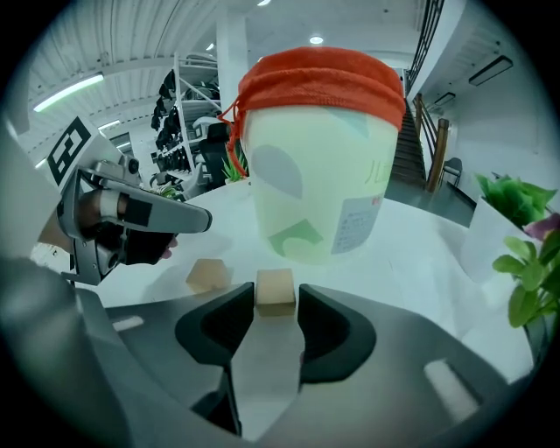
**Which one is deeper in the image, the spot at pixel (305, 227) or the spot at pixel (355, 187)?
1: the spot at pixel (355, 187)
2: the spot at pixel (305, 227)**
2: the spot at pixel (305, 227)

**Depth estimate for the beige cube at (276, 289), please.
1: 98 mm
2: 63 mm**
1: 98 mm

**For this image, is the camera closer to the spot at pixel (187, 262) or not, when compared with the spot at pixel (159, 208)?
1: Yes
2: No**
2: No

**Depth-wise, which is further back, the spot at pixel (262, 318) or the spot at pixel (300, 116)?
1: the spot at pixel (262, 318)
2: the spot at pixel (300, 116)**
1: the spot at pixel (262, 318)

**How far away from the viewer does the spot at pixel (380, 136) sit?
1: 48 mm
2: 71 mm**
2: 71 mm

